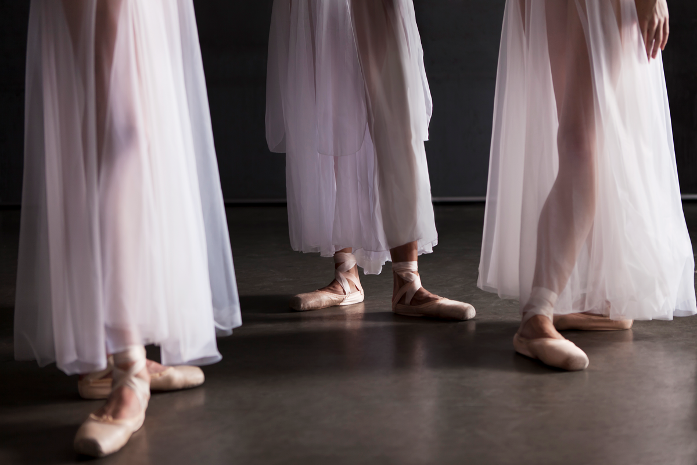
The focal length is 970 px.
What is the real-world size of the satin pointe shoe at pixel x=157, y=380 at its longest?
(A) 0.4ft (B) 0.8ft (C) 3.0ft (D) 1.5ft

(B) 0.8ft

